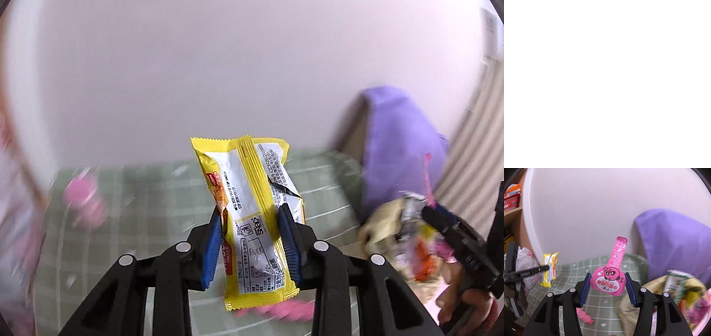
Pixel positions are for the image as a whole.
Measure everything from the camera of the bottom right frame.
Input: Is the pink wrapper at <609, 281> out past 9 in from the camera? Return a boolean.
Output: False
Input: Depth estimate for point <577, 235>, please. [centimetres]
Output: Around 35.1 cm
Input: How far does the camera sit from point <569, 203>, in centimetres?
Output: Around 26.9 cm
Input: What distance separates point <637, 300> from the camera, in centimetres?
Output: Around 6.6 cm
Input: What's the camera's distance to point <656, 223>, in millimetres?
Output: Around 246 mm
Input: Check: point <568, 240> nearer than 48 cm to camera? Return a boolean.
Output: True
